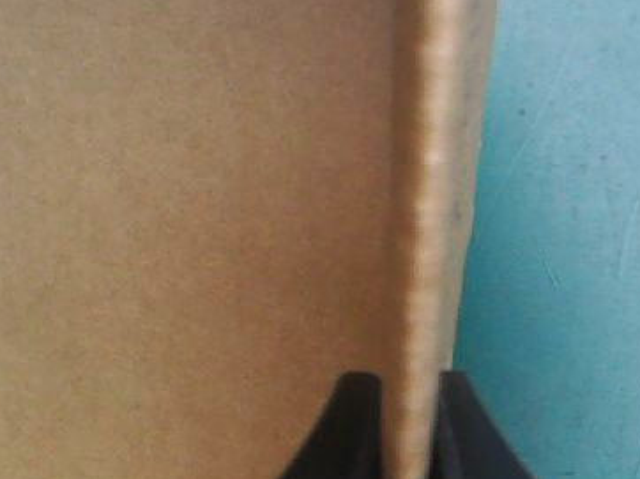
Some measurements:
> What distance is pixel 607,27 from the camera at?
Approx. 284mm.
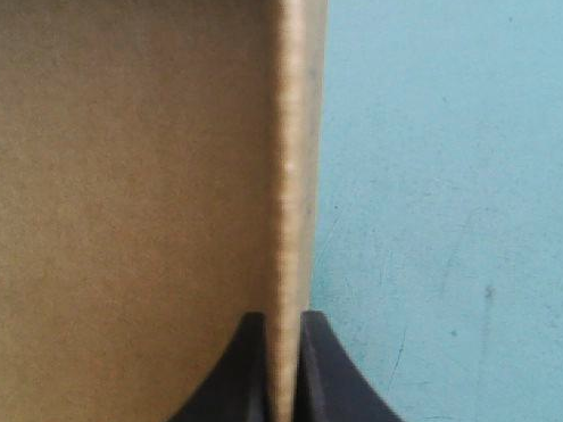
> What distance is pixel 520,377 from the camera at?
Approx. 378mm.
